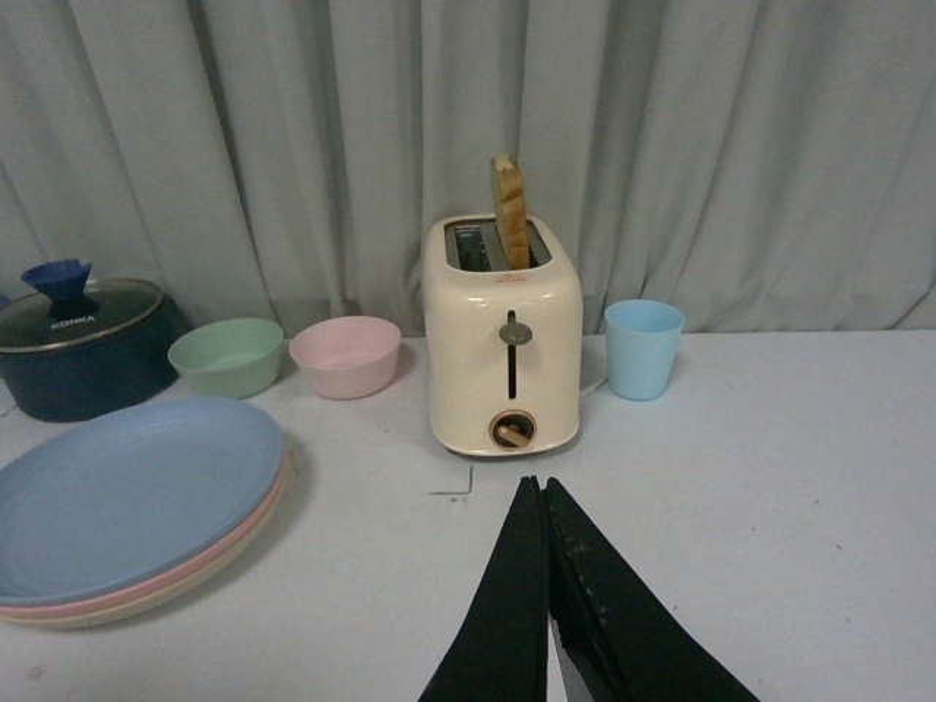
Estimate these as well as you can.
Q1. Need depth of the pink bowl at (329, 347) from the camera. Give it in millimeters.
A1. Around 663 millimeters.

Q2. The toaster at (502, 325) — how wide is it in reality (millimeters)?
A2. Around 127 millimeters.

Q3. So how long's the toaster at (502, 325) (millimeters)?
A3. Around 183 millimeters.

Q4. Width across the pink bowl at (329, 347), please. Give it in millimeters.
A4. Around 112 millimeters.

